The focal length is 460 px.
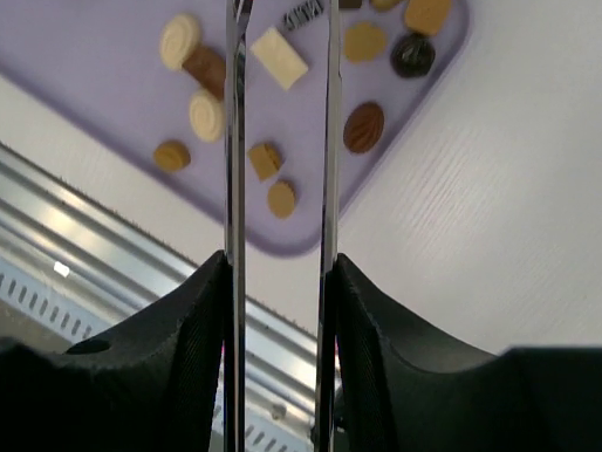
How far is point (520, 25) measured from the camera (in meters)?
0.278

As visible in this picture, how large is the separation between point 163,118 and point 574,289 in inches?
12.46

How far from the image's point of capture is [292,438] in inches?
15.71

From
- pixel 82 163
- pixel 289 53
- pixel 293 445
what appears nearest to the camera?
pixel 289 53

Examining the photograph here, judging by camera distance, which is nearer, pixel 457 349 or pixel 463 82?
pixel 457 349

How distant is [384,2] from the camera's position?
0.273 metres

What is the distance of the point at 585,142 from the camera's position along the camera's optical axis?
0.295 m

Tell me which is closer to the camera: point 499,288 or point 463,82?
point 463,82

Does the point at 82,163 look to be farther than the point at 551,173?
Yes

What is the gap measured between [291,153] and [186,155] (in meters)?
0.075

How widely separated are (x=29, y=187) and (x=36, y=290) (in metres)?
0.091

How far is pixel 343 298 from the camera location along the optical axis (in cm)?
11.4

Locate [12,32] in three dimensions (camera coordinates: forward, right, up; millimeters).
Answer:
(318, -209, 141)

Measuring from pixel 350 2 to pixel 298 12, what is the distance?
0.113 ft

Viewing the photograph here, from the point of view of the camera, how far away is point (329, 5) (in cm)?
27.8

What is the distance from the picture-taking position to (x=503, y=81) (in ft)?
0.951

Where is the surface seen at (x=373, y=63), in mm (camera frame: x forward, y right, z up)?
(293, 47, 105)

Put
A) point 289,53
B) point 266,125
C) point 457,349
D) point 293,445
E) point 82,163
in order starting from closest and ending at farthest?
1. point 457,349
2. point 289,53
3. point 266,125
4. point 82,163
5. point 293,445

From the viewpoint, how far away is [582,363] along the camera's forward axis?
3.5 cm

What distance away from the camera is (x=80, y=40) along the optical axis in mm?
313

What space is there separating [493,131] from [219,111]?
183 mm

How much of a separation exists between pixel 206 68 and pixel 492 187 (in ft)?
0.682

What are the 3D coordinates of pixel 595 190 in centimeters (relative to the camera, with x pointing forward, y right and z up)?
(30.4, 19.4, 2.4)
